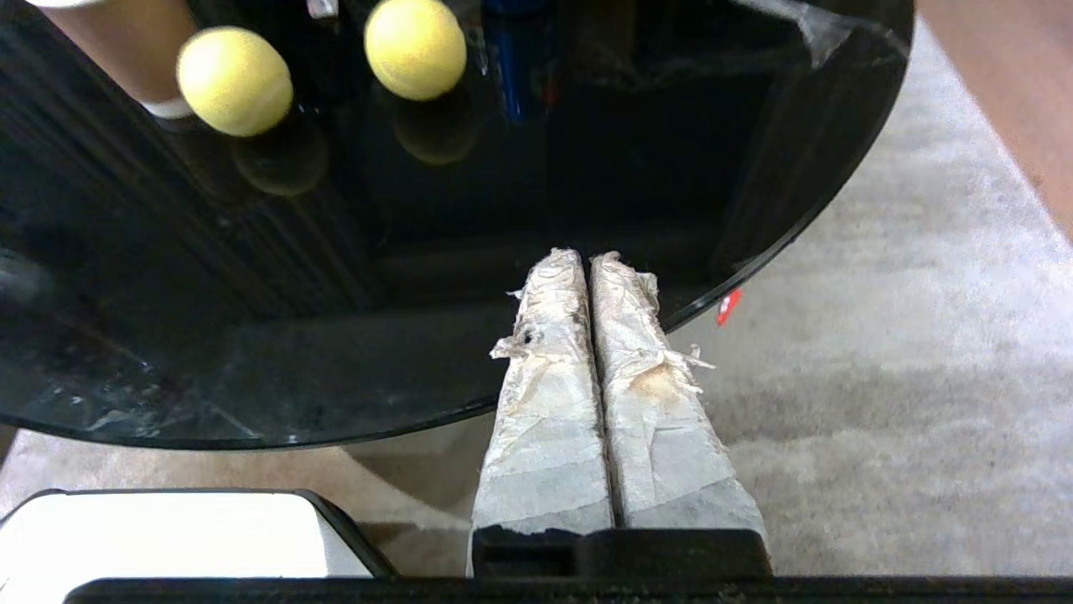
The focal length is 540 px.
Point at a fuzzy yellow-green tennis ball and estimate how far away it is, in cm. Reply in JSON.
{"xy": [232, 72], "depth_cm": 33.5}
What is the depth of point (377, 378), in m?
0.288
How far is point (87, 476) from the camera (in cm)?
70.7
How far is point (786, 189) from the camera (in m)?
0.337
